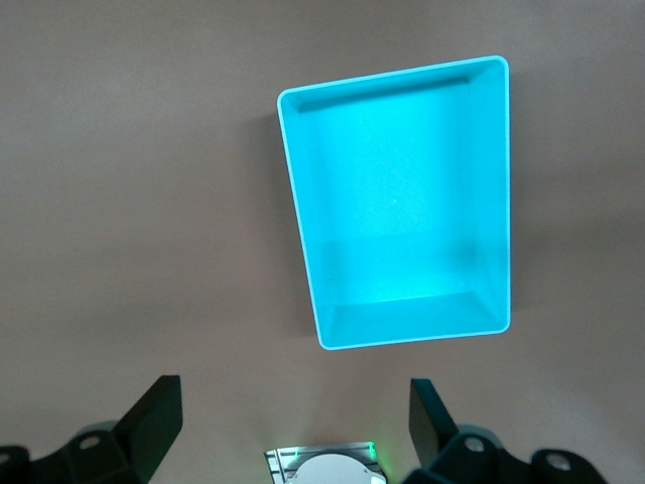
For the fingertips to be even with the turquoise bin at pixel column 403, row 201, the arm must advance 38.5 cm.
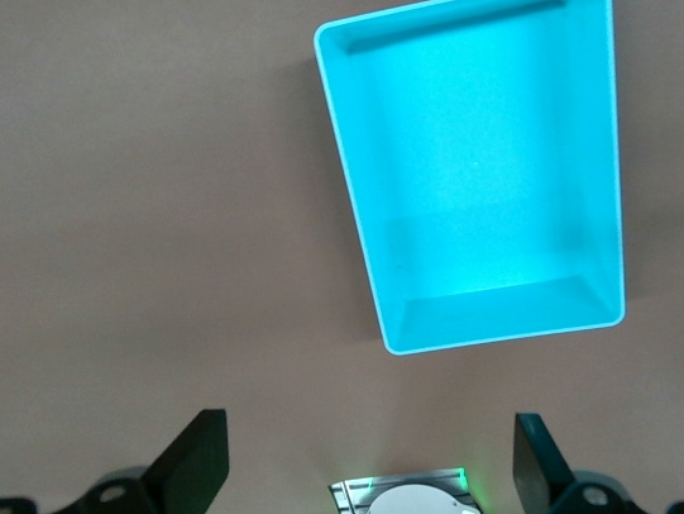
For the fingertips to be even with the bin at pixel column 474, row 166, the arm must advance 38.4 cm.
